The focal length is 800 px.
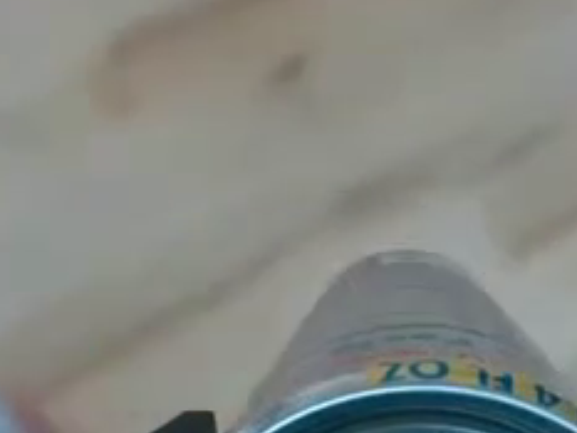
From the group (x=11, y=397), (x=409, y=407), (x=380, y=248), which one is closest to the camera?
(x=409, y=407)

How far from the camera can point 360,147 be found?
0.367m

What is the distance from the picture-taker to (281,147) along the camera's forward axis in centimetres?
36.1

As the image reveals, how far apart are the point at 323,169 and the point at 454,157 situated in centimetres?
6.2

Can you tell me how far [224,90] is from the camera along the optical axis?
14.33 inches

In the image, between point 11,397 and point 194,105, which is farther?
point 194,105

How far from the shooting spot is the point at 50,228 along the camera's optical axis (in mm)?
340

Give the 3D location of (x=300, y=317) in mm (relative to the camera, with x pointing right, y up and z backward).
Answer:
(5, -44, -345)

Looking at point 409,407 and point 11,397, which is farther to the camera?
point 11,397

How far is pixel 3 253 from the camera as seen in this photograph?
13.19 inches

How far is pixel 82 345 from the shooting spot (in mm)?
330

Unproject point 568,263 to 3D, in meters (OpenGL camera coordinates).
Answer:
(0.131, -0.022, -0.368)

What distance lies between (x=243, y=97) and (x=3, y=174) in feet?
0.349

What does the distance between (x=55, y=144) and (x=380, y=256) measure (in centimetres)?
14.6

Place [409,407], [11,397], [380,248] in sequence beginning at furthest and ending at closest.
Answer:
[380,248] > [11,397] > [409,407]

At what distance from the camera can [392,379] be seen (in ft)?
0.247

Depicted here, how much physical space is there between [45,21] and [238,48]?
83 mm

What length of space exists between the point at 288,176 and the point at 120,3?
0.344 ft

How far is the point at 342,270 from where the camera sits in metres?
0.353

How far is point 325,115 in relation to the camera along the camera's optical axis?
0.368m

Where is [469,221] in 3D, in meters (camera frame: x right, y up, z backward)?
(0.083, -0.003, -0.366)

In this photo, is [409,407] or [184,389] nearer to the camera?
[409,407]

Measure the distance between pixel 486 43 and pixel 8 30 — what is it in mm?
215
